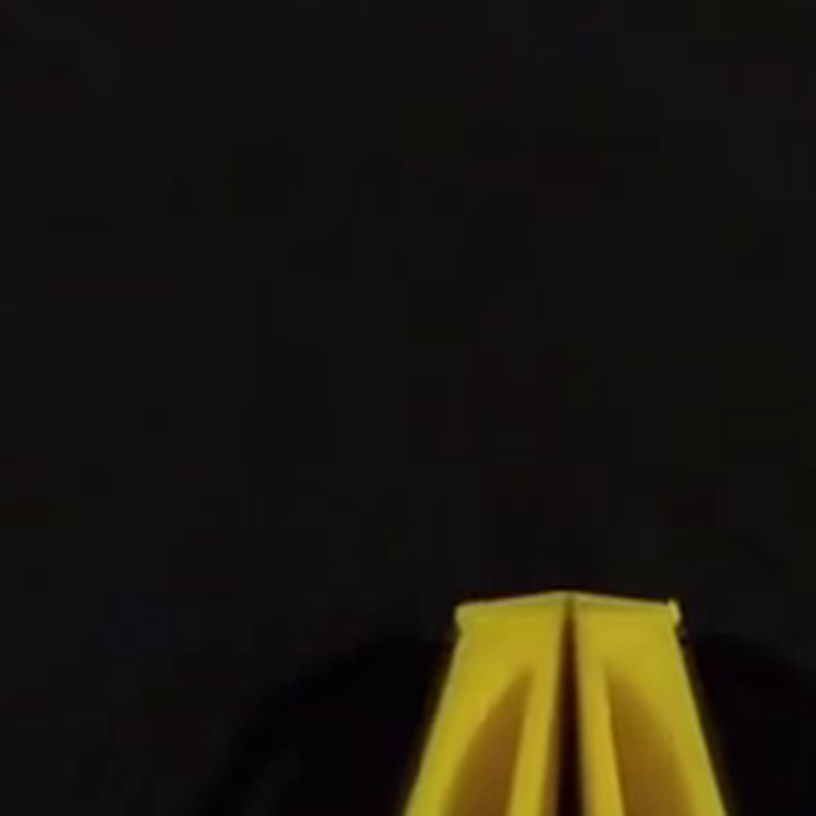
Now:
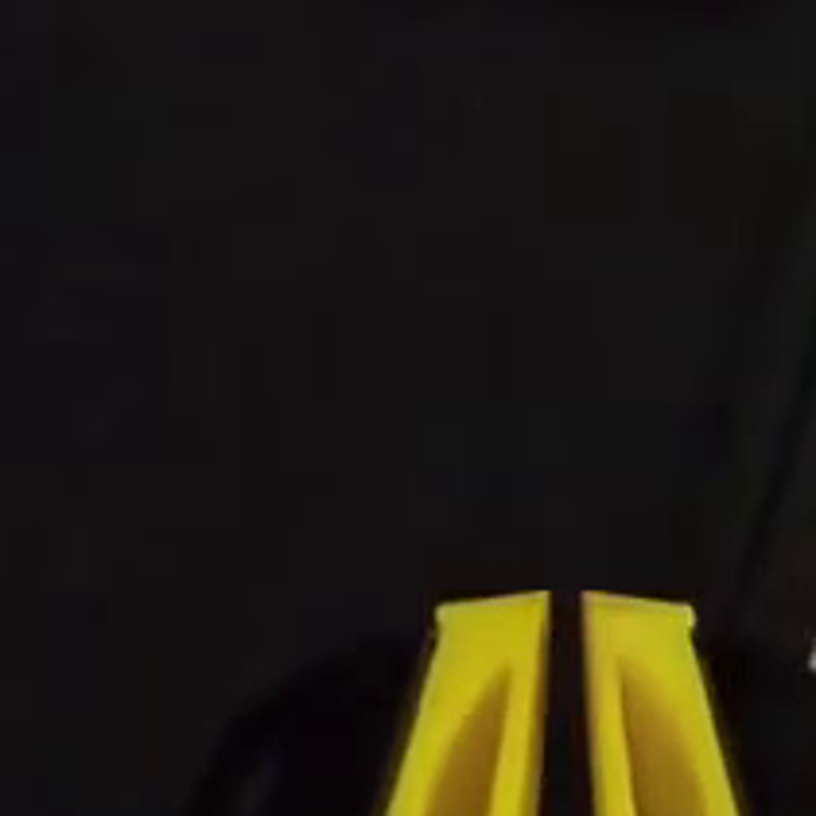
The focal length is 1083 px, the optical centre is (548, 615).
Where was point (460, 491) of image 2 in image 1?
out of view
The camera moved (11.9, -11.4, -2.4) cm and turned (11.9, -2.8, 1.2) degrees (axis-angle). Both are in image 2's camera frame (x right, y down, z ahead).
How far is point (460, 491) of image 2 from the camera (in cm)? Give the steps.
In image 1: out of view, so can't triangulate
Estimated depth ≈ 23.3 cm
